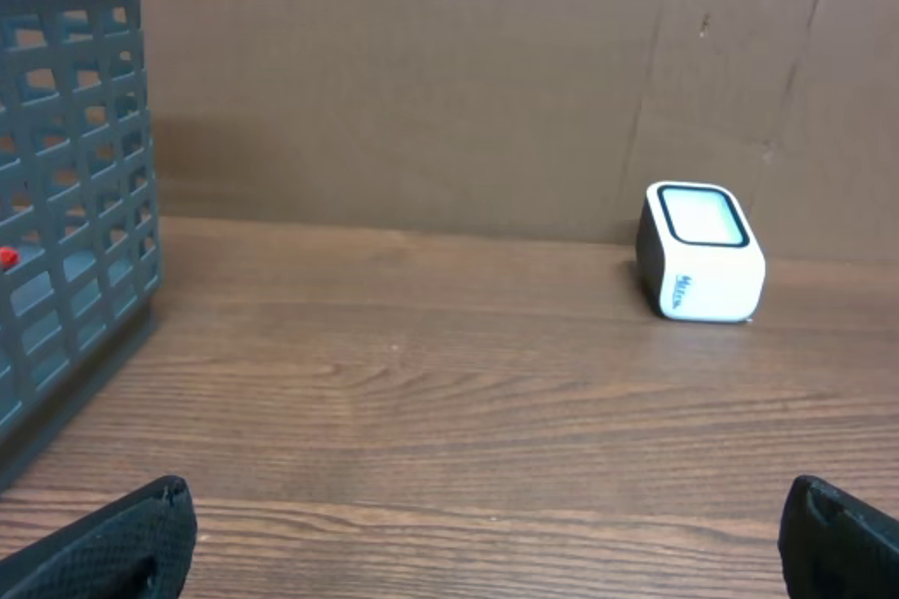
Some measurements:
Question: left/right + up/down from the gripper's centerline to the basket at (x=40, y=145)
Give it in cm. Answer in a sentence.
Answer: Getting the TCP in line with the basket at (x=40, y=145) takes 21.7 centimetres left and 2.6 centimetres up.

Question: Quick one: depth of the basket at (x=40, y=145) (cm)? Answer in a sentence.
Answer: The basket at (x=40, y=145) lies at roughly 27.3 centimetres from the camera.

